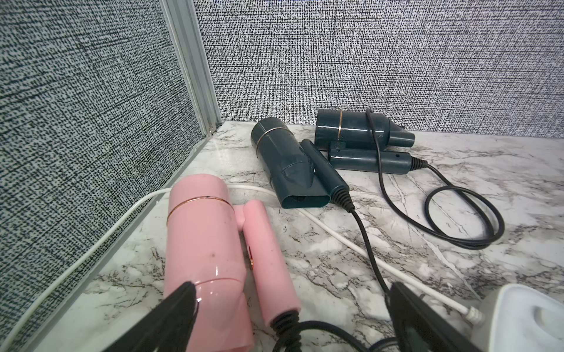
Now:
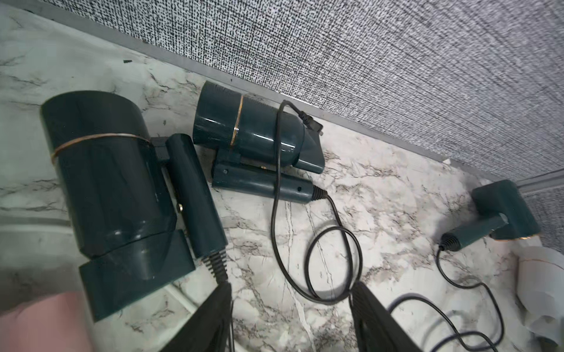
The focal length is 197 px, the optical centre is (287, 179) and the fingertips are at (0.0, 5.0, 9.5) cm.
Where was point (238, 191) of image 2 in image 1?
[348, 168]
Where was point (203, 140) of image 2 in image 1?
[319, 143]
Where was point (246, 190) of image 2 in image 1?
[354, 165]
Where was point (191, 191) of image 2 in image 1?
[318, 161]
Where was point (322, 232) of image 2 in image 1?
[434, 190]
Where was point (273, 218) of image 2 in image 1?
[381, 183]
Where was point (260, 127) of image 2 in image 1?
[357, 123]
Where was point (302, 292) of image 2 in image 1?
[433, 232]
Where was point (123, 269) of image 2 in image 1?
[292, 178]
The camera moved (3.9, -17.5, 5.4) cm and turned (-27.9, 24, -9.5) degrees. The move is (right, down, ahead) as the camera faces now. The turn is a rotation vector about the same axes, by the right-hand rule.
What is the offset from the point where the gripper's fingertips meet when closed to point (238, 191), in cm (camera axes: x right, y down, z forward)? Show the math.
In image 1: (348, 168)
Lens distortion: small
With the camera's turn undone = (348, 168) rotated by (27.9, -24, 9.5) degrees = (275, 67)
Shift in y = 67 - 191 = -124 px
Pixels from centre = 67 - 179 = -112 px
Depth = (focal length * move down - pixels from centre * move ahead) / shift = (197 * (-17.5) - (-112) * 5.4) / (-124) = (-3447.5 - (-604.8)) / (-124) = -2842.7 / (-124) = 22.9 cm
Right of the camera = (x - centre x) * depth / focal length = (238 - 287) * 22.9 / 197 = -5.7 cm
Down from the camera = (y - centre y) * depth / focal length = (191 - 179) * 22.9 / 197 = 1.4 cm
Offset = (right, down, depth) - fingertips = (-5.7, 1.4, 22.9) - (0.0, 5.0, 9.5) = (-5.7, -3.6, 13.4) cm
Would the fingertips close on that exact spot? no
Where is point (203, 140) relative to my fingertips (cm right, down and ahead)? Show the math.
In image 1: (319, 143)
Lens distortion: small
With the camera's turn undone = (319, 143) rotated by (27.9, -24, 9.5) degrees = (248, 21)
Shift in y = 21 - 140 = -119 px
Pixels from centre = 21 - 179 = -158 px
Depth = (focal length * move down - pixels from centre * move ahead) / shift = (197 * (-17.5) - (-158) * 5.4) / (-119) = (-3447.5 - (-853.2)) / (-119) = -2594.3 / (-119) = 21.8 cm
Right of the camera ≈ -9.4 cm
Down from the camera ≈ -4.0 cm
Offset = (right, down, depth) - fingertips = (-9.4, -4.0, 21.8) - (0.0, 5.0, 9.5) = (-9.4, -9.0, 12.3) cm
Would the fingertips close on that exact spot? no
